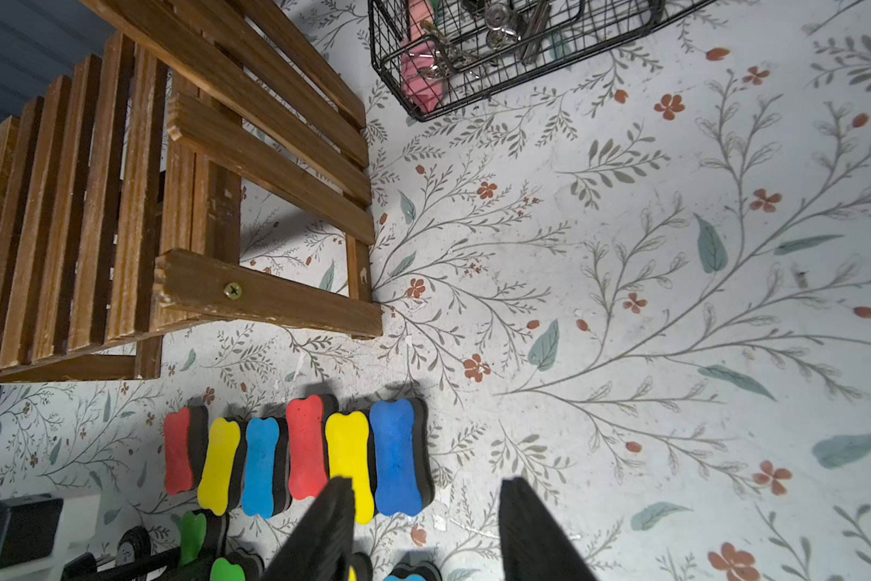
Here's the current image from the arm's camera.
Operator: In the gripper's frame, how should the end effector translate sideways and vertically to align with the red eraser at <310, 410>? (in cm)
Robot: 9.6 cm left / 12.3 cm down
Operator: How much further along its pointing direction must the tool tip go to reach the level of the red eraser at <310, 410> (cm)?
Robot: about 15.6 cm
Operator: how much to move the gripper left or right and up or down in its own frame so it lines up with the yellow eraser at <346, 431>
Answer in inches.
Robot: 2.5 in left / 4.9 in down
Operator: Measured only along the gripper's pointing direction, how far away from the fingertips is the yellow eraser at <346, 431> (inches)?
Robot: about 5.4 in
